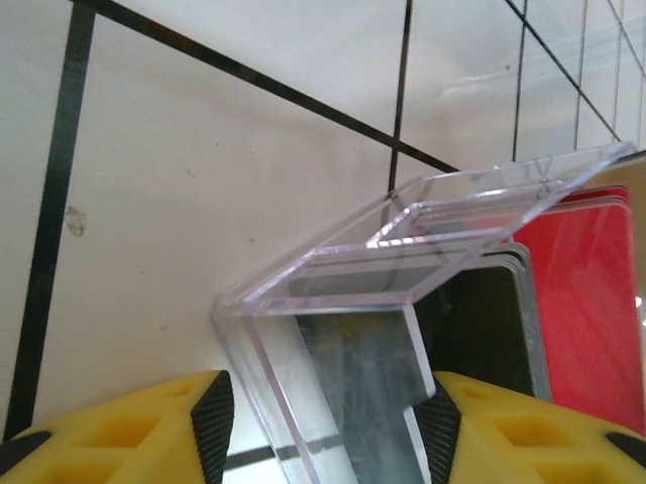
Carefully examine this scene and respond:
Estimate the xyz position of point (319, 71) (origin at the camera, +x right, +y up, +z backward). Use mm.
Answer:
(0, 51, -118)

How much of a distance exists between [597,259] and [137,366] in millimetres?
112

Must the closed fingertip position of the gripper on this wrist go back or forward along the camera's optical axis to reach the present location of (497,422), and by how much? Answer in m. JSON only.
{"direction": "back", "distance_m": 0.026}

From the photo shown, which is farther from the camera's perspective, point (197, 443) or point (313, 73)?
point (313, 73)

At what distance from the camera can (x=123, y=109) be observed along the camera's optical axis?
82 mm

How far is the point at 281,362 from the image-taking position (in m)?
0.102

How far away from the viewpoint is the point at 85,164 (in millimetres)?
78

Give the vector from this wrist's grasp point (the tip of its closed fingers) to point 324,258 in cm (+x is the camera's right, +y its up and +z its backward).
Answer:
(0.0, 3.0, -1.4)

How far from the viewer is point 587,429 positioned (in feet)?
0.210

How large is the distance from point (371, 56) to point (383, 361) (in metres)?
0.101

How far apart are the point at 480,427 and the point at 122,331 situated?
0.071 meters

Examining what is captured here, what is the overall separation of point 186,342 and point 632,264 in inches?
4.31

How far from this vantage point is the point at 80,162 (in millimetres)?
77

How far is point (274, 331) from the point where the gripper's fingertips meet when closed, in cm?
1.9

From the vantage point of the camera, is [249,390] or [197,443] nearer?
[197,443]

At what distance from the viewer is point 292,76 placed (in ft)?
0.365

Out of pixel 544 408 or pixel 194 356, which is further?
pixel 194 356

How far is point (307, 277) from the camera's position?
0.100 meters

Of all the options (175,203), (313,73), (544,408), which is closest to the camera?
(544,408)

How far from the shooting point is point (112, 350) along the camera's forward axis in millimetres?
82

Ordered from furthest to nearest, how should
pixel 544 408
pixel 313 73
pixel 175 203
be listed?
pixel 313 73
pixel 175 203
pixel 544 408

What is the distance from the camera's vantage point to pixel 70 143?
76mm

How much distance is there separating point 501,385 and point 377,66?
0.345ft

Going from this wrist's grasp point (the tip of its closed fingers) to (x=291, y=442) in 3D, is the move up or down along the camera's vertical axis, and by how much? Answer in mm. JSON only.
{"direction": "down", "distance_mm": 21}

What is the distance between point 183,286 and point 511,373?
0.077m

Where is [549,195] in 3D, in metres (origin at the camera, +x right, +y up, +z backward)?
(0.058, 0.012, -0.100)

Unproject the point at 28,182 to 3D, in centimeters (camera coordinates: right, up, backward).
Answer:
(-5.3, 1.1, -7.2)
